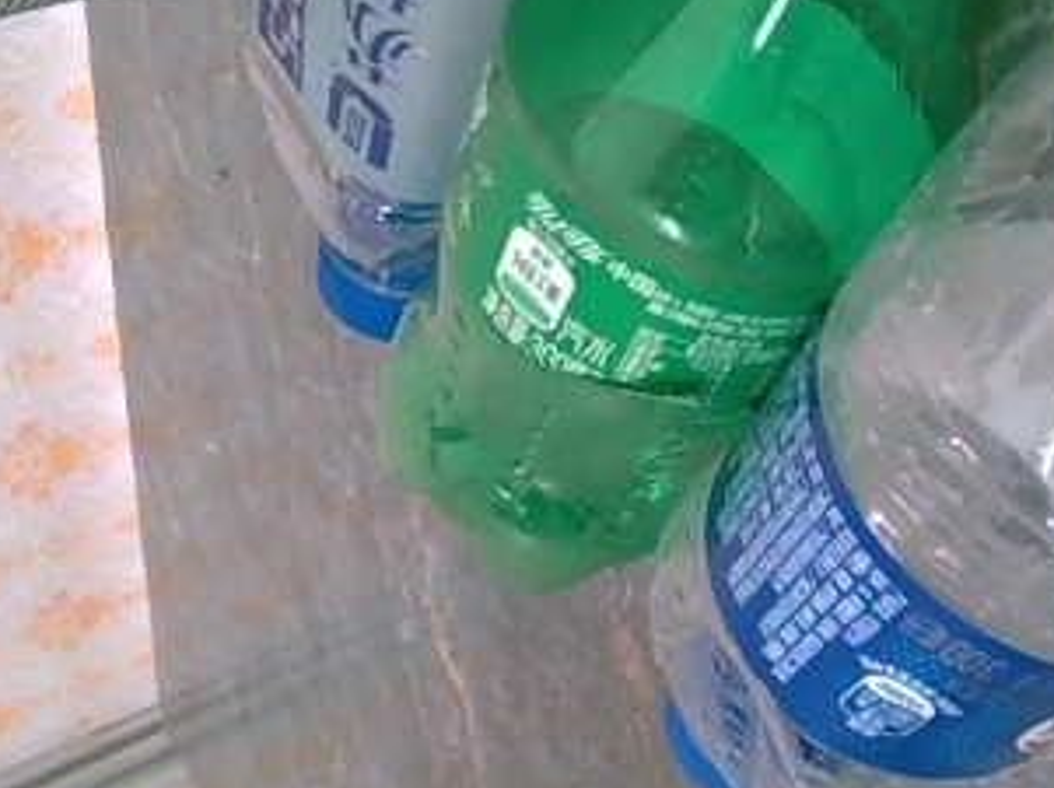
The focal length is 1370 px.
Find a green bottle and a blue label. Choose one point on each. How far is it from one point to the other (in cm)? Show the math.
Green bottle: at (730, 82), depth ~ 15.1 cm
Blue label: at (884, 677), depth ~ 14.9 cm
Offset across the image ~ 6.7 cm
Depth offset = 15.1 - 14.9 = 0.2 cm
Total distance = sqrt(offset across the image**2 + depth offset**2) = sqrt(6.7**2 + 0.2**2) = 6.7 cm
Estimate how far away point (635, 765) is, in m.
0.334
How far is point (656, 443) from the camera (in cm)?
19.0
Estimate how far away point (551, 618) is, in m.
0.345
